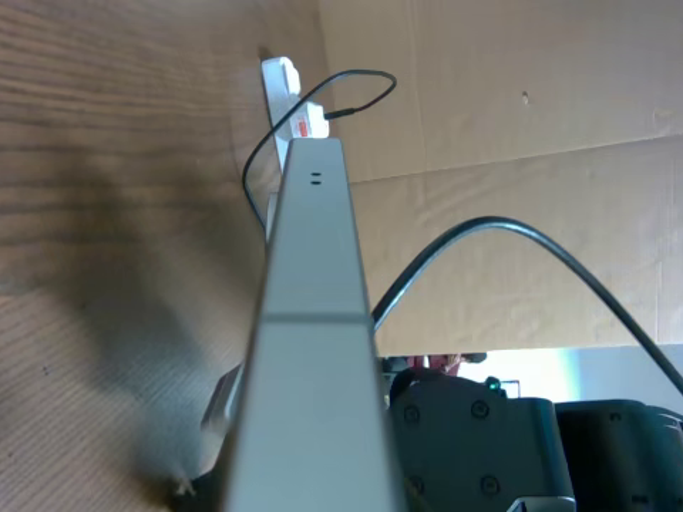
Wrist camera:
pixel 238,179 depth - 17.4 inches
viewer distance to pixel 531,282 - 39.3 inches
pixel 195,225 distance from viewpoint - 13.8 inches
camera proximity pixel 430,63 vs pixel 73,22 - Pixel 73,22
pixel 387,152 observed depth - 38.5 inches
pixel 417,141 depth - 37.7 inches
